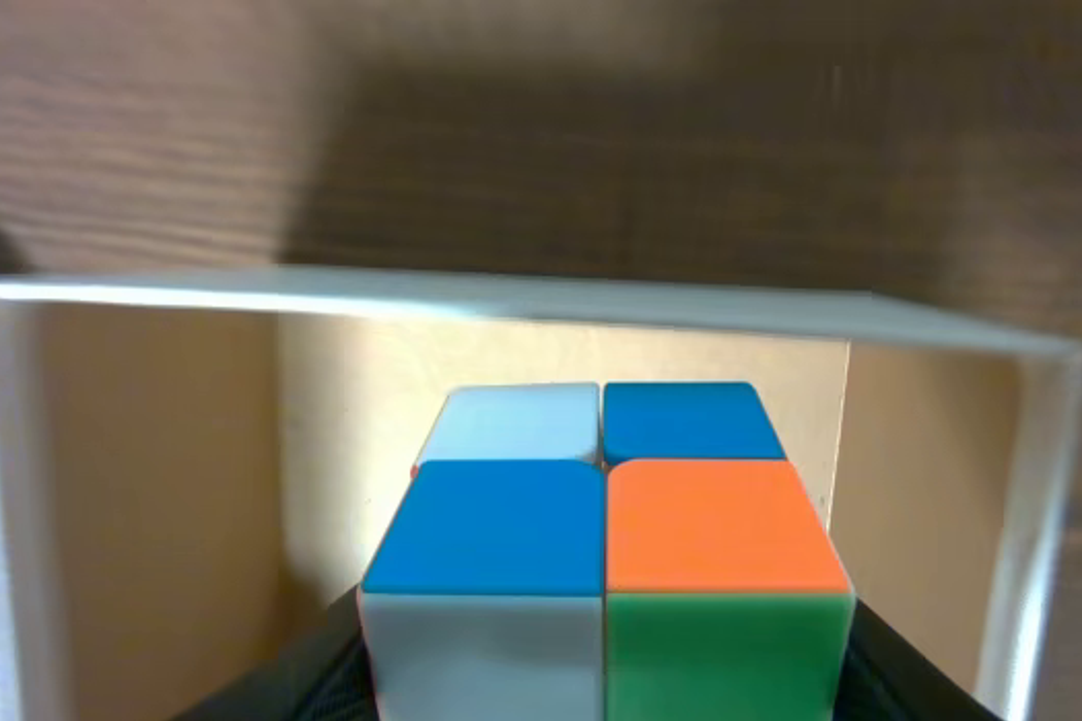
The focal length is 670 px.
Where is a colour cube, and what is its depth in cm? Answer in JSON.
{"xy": [611, 600], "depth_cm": 6.7}
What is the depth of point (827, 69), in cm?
19.6
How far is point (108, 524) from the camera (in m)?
0.141
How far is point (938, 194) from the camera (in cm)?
20.1
